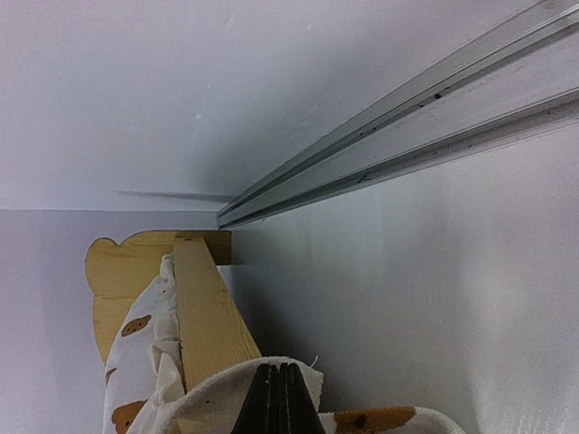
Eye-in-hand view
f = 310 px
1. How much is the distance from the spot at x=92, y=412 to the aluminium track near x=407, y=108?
Approximately 100.0 centimetres.
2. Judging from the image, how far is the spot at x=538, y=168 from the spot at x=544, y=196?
Approximately 0.9 centimetres.
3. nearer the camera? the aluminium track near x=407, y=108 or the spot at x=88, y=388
The aluminium track near x=407, y=108.
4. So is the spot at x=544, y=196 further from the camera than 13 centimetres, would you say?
No.
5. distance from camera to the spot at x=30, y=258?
Approximately 64.2 centimetres.
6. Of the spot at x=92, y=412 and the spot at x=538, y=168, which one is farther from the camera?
The spot at x=92, y=412.
